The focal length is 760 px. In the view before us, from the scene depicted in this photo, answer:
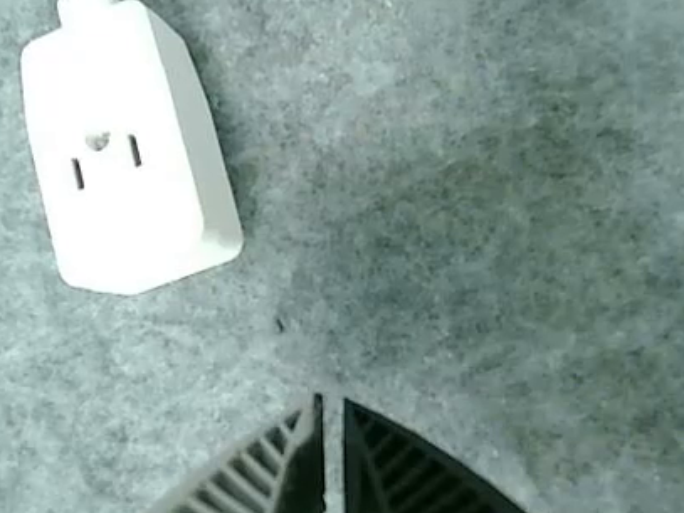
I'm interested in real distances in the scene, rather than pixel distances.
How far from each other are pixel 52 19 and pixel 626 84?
0.384ft

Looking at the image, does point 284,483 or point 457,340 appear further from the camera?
point 457,340

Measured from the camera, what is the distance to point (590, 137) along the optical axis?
13.8 cm

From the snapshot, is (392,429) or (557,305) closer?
(392,429)

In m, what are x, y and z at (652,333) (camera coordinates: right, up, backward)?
(0.057, -0.014, -0.134)

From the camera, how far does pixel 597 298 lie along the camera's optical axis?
137mm

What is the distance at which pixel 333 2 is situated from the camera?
15.1 cm

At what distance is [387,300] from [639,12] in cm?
7.0

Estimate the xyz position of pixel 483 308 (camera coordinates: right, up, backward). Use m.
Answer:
(0.027, -0.010, -0.143)

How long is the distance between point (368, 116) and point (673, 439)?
0.274 ft

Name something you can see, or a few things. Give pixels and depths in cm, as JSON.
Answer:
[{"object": "white outlet socket", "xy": [125, 155], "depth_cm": 13.8}]

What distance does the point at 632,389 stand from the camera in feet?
0.443

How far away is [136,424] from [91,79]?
0.070 metres

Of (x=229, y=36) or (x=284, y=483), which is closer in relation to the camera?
(x=284, y=483)

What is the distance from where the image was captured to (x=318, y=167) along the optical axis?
0.152 metres

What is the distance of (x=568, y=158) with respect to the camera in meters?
0.139

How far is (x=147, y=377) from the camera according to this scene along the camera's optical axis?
16.2 cm

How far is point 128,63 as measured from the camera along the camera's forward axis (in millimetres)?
141
